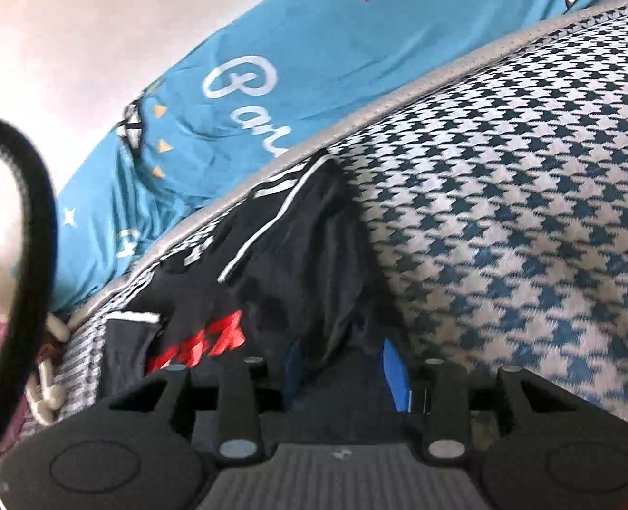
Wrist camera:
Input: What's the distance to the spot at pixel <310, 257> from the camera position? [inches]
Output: 10.3 inches
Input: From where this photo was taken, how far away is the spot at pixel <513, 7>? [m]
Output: 0.274 metres
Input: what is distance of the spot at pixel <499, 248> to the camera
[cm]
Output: 19.3 centimetres
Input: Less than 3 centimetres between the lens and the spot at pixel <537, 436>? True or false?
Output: false
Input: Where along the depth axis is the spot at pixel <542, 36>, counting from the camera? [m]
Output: 0.265 metres
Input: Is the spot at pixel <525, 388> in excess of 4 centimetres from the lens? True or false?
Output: true
